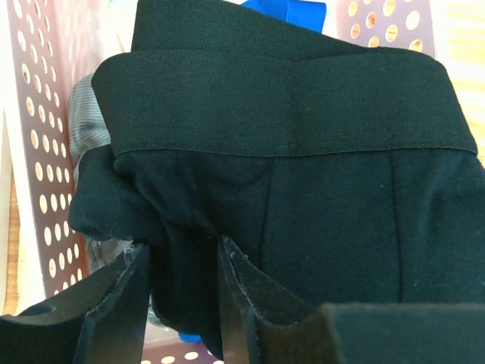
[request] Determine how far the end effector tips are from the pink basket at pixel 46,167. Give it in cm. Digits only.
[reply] 7.9
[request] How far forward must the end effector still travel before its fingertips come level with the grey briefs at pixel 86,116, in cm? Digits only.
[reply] 8.4
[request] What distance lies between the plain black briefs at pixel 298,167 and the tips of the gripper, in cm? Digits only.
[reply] 5.5
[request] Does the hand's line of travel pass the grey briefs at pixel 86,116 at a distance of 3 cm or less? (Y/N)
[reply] N.
